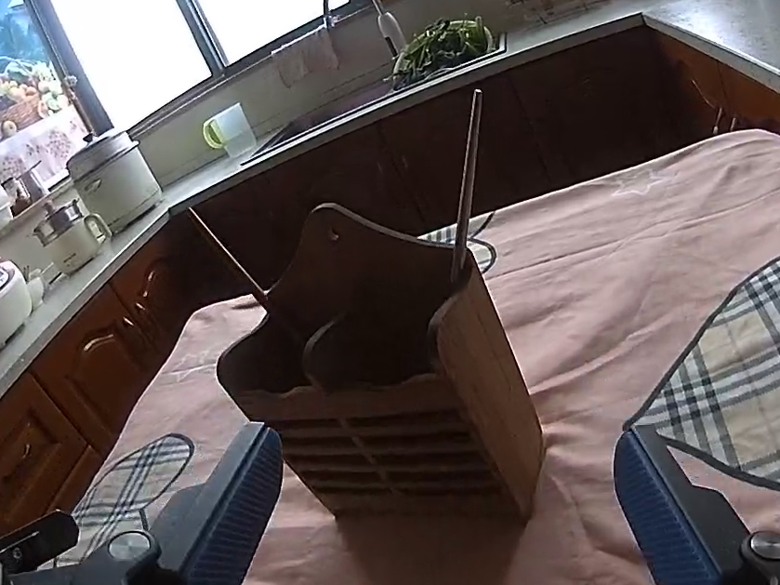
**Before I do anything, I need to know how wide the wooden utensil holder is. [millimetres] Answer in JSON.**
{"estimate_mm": 192}

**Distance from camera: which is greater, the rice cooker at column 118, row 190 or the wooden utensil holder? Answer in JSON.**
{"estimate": "rice cooker"}

